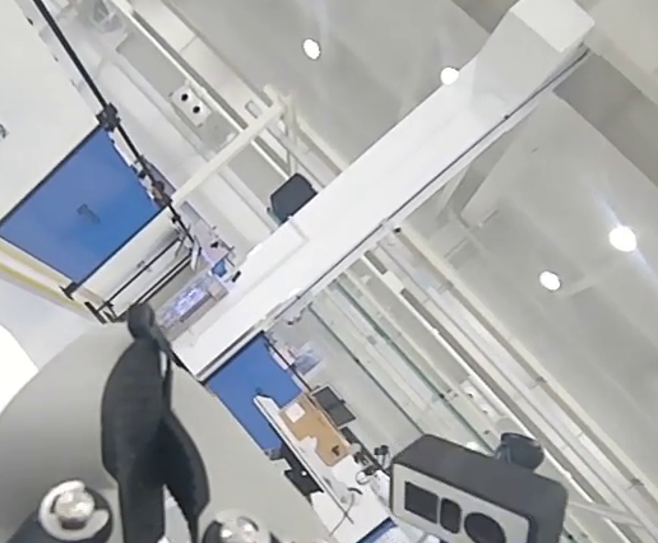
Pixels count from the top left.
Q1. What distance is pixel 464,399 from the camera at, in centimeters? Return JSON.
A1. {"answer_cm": 613.6}

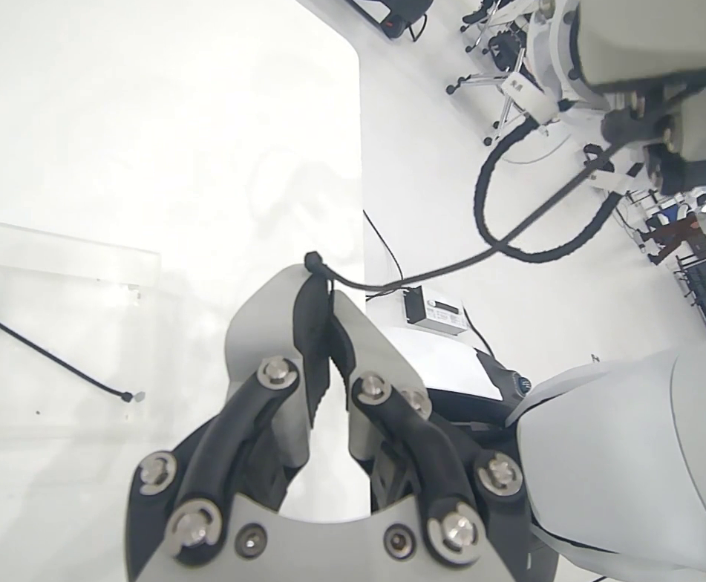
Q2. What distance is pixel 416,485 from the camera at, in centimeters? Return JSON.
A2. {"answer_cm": 7.1}

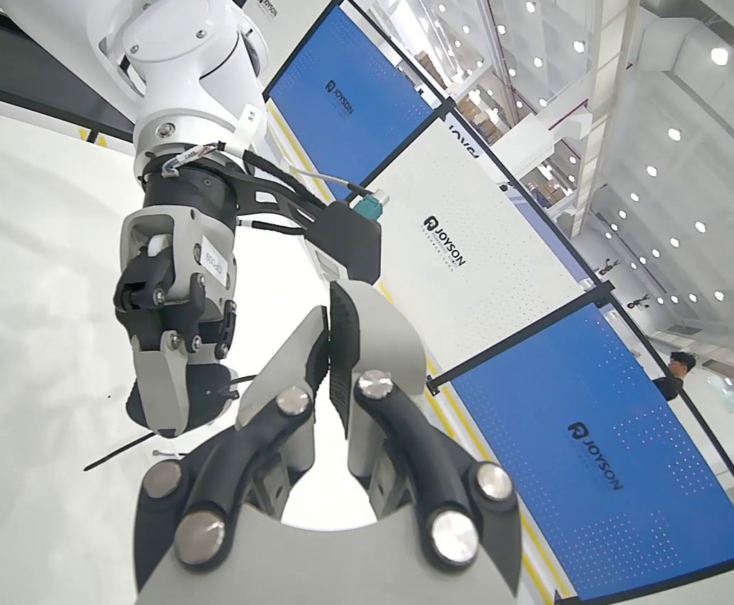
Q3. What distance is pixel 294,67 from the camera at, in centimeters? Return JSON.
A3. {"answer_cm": 179.6}

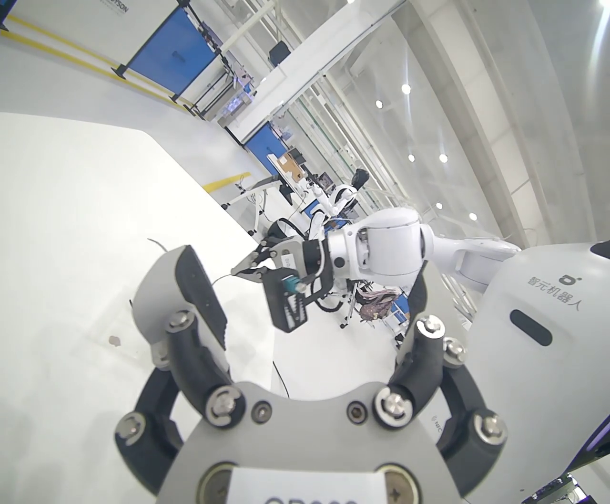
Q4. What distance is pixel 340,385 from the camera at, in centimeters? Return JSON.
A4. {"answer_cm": 203.3}

